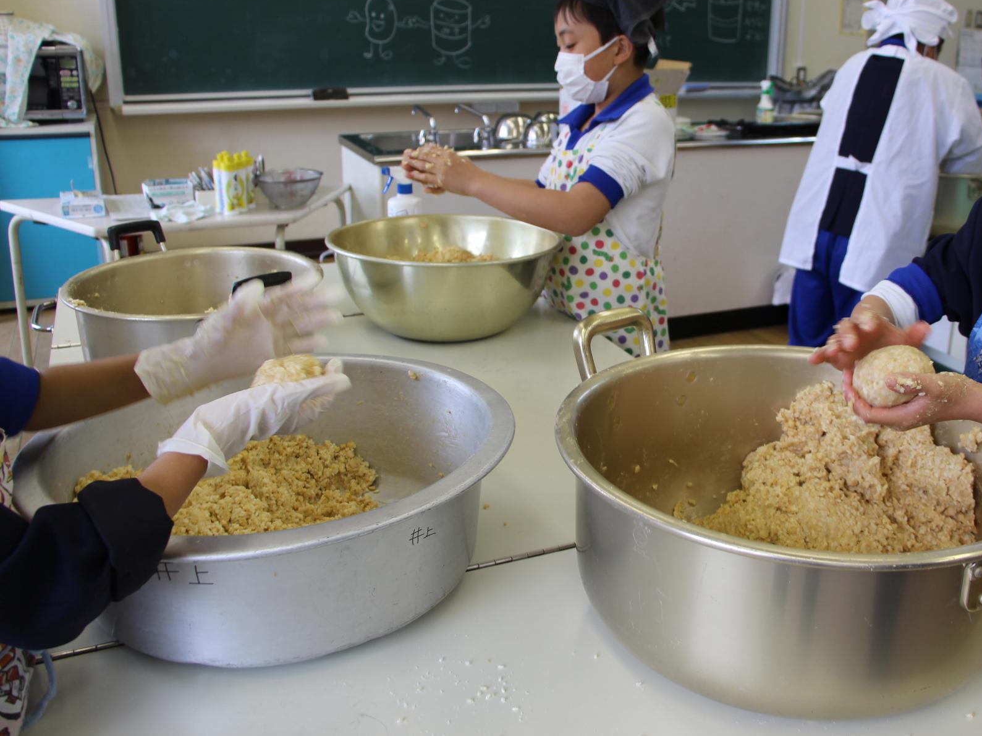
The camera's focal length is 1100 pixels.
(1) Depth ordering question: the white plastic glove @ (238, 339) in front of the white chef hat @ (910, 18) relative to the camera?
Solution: yes
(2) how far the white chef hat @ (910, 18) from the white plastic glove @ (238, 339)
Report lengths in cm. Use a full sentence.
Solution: The distance separating the white chef hat @ (910, 18) and the white plastic glove @ (238, 339) is roughly 209.4 cm.
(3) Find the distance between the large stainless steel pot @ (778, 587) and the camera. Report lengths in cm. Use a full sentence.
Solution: From the lens, the large stainless steel pot @ (778, 587) is about 77.8 cm away.
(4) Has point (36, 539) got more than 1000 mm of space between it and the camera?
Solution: no
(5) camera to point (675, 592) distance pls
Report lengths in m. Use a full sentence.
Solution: In this image, the depth of point (675, 592) is roughly 0.816 m.
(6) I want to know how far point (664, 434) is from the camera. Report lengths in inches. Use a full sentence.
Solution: The estimated depth of point (664, 434) from the camera is 44.5 in.
